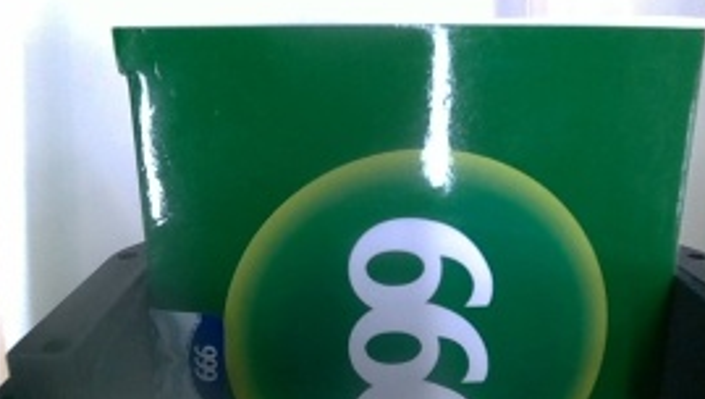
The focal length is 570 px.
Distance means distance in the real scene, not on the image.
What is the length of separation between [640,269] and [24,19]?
0.934 ft

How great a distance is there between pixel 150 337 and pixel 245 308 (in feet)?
0.05

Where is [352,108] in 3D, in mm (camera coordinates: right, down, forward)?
(0, -11, 73)

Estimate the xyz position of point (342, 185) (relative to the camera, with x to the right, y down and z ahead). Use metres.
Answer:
(-0.001, -0.002, 0.075)

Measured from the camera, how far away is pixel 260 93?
0.07 metres

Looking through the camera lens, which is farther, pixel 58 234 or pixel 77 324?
pixel 58 234

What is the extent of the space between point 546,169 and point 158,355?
0.06m

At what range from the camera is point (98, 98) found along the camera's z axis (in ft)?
0.88

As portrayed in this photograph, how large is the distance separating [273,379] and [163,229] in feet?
0.09

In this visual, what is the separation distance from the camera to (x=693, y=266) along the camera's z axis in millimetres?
83

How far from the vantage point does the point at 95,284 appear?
0.08 meters

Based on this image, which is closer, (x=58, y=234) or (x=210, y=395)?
(x=210, y=395)

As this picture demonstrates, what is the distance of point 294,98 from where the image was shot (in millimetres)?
74

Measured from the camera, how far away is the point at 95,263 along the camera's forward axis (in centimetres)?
26.8

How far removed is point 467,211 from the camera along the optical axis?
0.246 ft

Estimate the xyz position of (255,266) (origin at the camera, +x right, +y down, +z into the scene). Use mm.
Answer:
(-13, 9, 77)

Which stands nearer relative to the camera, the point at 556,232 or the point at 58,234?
the point at 556,232

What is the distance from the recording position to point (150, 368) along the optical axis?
8.2cm

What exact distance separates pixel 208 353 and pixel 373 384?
24 millimetres

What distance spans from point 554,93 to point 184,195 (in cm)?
5.0

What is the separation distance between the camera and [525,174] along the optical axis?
75mm
